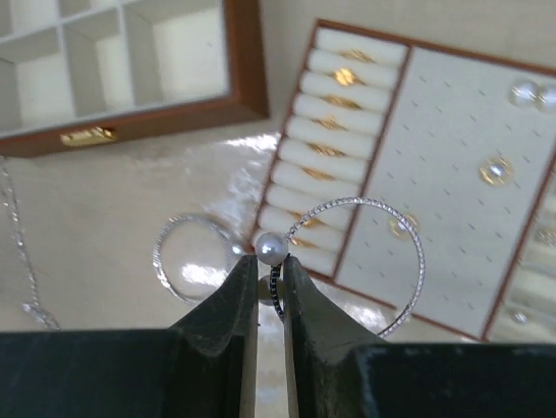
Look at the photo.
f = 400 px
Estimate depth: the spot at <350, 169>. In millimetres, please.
Roughly 247 mm from the viewpoint.

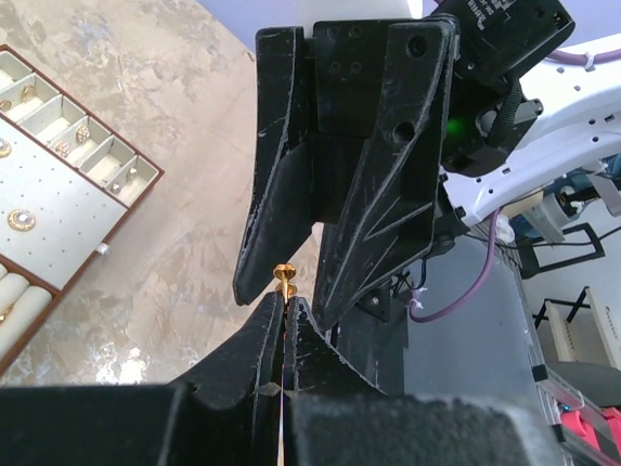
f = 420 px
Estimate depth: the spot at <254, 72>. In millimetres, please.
Roughly 631 mm from the viewpoint.

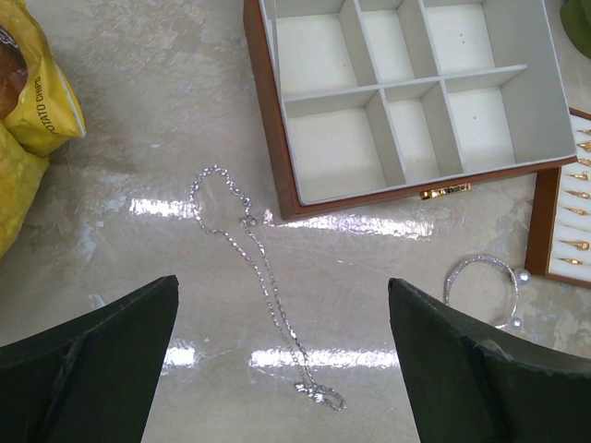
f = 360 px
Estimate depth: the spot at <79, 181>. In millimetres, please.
Roughly 263 mm from the viewpoint.

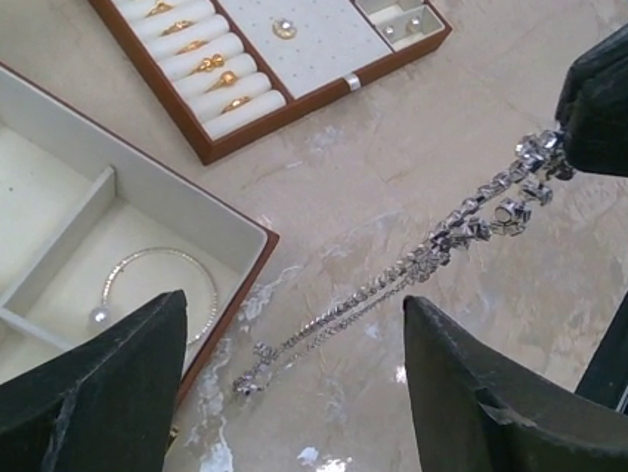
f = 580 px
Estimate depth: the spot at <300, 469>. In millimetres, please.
Roughly 296 mm from the viewpoint.

